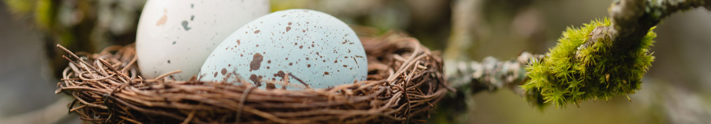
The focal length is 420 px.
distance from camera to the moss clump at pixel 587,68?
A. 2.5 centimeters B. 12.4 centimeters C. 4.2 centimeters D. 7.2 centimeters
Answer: D.
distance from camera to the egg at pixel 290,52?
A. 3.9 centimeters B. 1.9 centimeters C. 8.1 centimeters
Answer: C.
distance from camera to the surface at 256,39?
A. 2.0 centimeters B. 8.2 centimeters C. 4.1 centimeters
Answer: B.
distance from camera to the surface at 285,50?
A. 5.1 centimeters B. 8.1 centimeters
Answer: B.
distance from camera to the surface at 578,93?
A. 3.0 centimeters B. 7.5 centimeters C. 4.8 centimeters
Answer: B.
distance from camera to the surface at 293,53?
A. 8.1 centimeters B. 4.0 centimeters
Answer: A.
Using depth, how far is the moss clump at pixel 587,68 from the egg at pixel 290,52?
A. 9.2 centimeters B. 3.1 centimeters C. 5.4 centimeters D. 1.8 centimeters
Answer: C.
